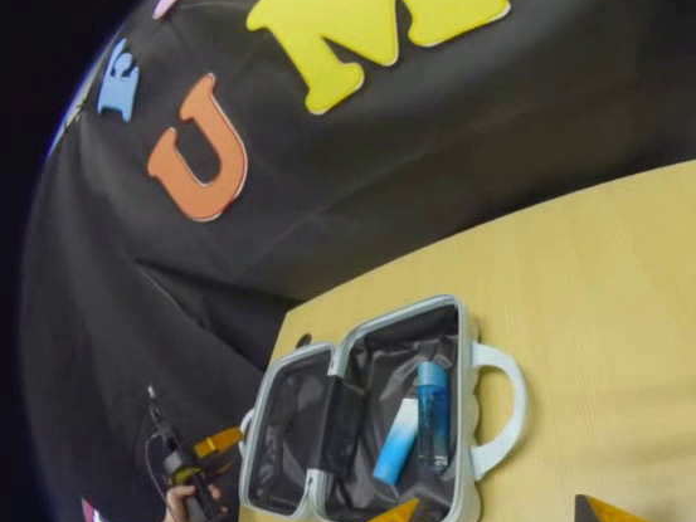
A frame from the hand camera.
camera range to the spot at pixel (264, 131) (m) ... 0.675
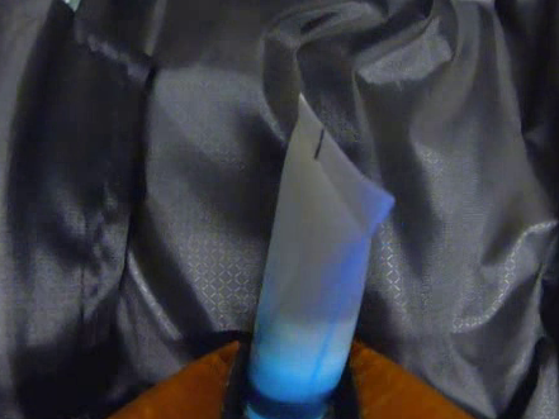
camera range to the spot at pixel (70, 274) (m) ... 0.118
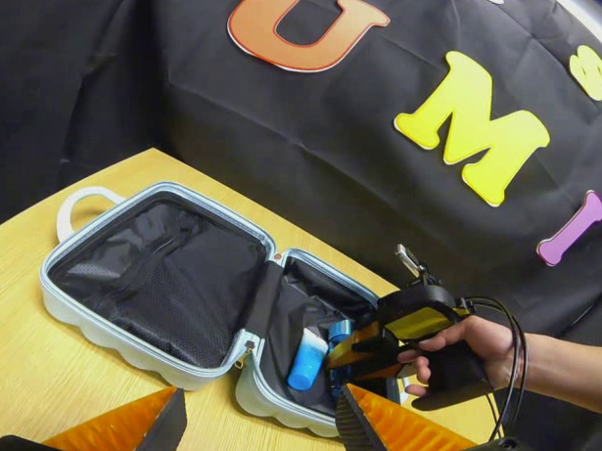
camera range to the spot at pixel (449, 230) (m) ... 0.744
